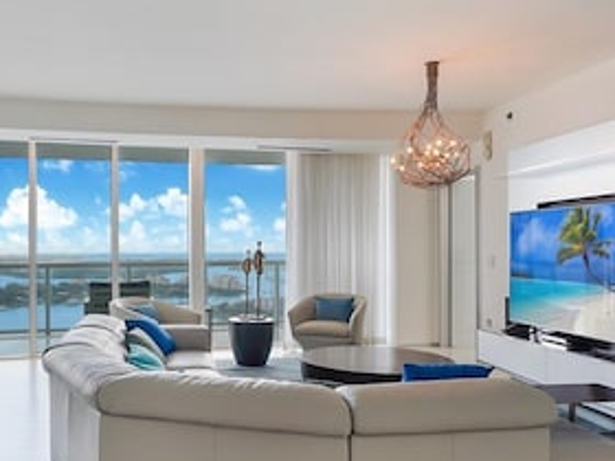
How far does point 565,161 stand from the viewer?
5.38 metres

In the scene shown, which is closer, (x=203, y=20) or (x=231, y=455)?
(x=231, y=455)

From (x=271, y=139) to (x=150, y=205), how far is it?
5.71 feet

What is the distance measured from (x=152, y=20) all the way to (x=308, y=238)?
438cm

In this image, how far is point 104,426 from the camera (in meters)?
2.62

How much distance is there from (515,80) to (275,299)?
3869 millimetres

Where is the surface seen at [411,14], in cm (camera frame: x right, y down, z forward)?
(59, -127, 424)

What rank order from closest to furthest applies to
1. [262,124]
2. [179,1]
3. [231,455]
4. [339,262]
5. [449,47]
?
[231,455], [179,1], [449,47], [262,124], [339,262]

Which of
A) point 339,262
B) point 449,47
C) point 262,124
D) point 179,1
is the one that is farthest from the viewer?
point 339,262

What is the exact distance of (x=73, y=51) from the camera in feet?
15.7

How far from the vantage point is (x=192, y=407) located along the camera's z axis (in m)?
2.53

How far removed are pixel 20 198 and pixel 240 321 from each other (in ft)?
9.21

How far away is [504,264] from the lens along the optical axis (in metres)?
6.80

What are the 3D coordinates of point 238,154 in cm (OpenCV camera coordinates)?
(-86, -91, 839)

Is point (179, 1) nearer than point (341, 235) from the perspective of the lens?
Yes

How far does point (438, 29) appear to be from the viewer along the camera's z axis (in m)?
4.55

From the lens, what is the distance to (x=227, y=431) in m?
2.54

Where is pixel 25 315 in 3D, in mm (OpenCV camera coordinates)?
(-3092, 923, 7248)

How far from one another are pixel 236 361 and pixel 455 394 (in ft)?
15.0

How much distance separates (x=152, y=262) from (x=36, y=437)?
12.5 ft

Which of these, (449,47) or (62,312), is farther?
(62,312)

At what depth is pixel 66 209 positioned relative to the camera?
751 centimetres

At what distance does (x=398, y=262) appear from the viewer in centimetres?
816
